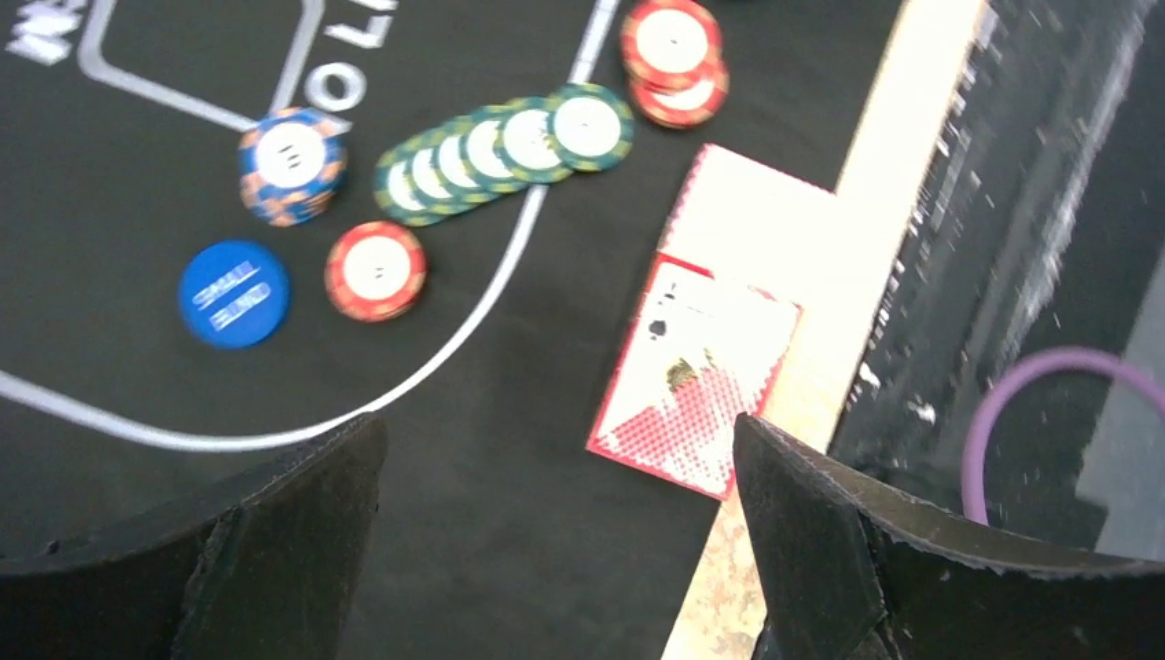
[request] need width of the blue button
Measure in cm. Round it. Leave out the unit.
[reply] 5
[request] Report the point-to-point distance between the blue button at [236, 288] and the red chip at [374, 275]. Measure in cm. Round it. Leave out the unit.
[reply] 7
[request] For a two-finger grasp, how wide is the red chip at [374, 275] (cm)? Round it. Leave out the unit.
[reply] 4
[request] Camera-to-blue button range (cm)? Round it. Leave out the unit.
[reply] 27
